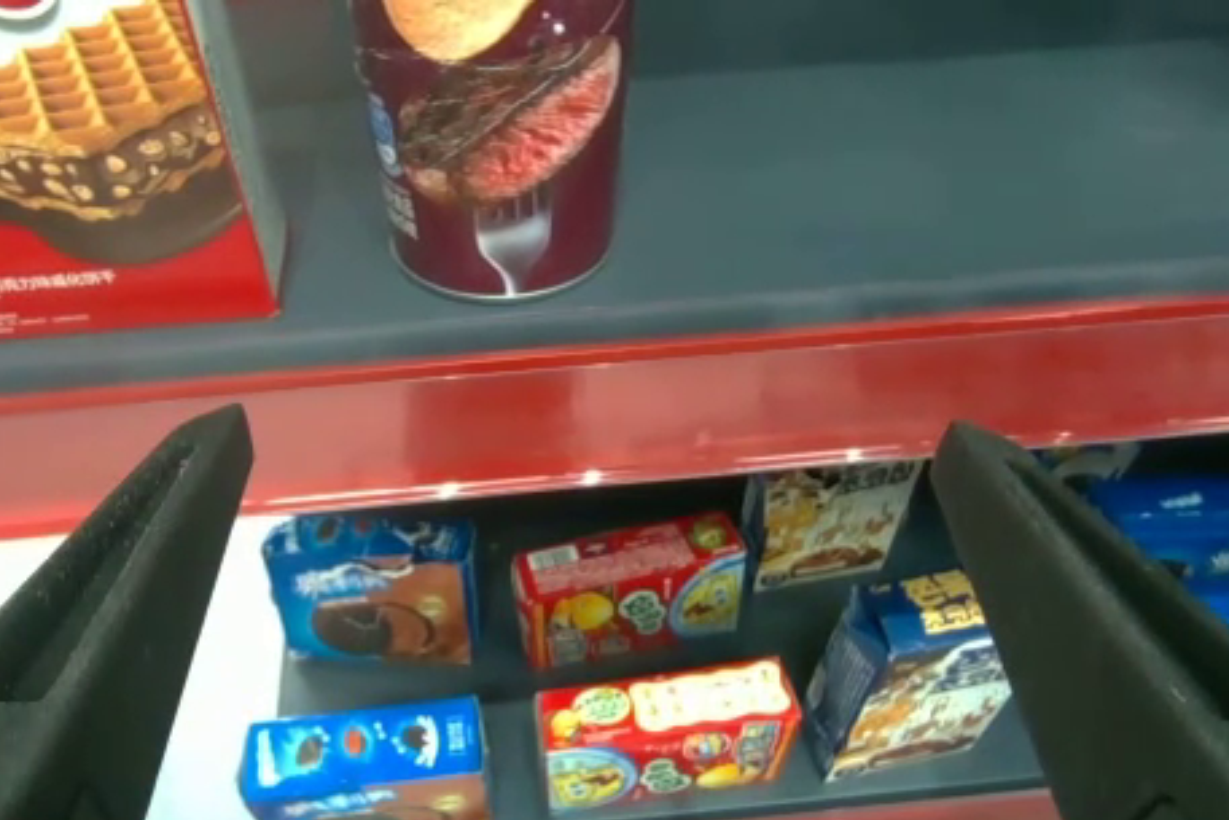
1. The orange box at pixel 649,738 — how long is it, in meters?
0.139 m
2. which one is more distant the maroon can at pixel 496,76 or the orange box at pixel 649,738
the orange box
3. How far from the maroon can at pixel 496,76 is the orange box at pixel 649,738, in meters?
0.360 m
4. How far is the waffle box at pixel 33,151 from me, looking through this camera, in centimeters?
19.4 cm
